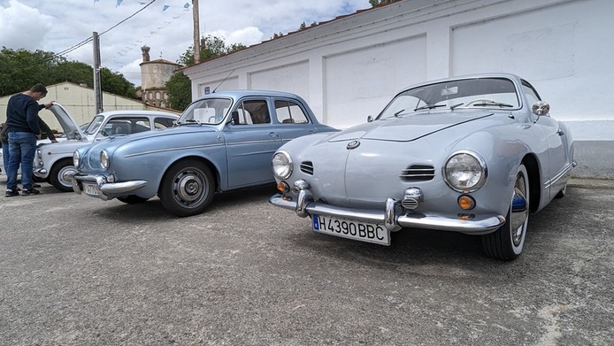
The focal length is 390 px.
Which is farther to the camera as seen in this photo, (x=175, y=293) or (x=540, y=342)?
(x=175, y=293)

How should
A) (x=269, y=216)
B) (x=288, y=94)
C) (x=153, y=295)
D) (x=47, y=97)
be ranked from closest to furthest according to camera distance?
(x=153, y=295) < (x=269, y=216) < (x=288, y=94) < (x=47, y=97)

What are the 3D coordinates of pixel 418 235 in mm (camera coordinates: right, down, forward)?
(977, 544, 3477)

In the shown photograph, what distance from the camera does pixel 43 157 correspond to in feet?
21.9

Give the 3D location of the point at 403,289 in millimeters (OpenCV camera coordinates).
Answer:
(582, 700, 2408)

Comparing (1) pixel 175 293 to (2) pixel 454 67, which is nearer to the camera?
(1) pixel 175 293

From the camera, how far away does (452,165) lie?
234 centimetres

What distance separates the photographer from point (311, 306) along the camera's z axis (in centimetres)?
222

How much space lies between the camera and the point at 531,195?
322 cm

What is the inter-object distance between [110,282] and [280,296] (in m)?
1.20

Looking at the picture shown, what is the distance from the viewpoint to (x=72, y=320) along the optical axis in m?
2.14

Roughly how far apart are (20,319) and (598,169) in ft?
24.0

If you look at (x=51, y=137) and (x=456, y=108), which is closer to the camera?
(x=456, y=108)

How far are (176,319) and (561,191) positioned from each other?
420cm

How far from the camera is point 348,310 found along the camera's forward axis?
2.17 meters

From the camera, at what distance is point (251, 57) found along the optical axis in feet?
39.1

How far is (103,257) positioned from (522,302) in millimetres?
2985

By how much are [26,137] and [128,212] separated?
2738mm

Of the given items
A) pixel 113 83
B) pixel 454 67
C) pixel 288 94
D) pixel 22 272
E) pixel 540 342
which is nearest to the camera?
pixel 540 342

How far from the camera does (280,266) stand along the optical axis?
9.34 ft

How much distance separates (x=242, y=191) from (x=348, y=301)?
4.18 m

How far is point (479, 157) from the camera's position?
91.5 inches

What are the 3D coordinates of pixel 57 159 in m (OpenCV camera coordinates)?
(-4.30, -0.24, 6.70)
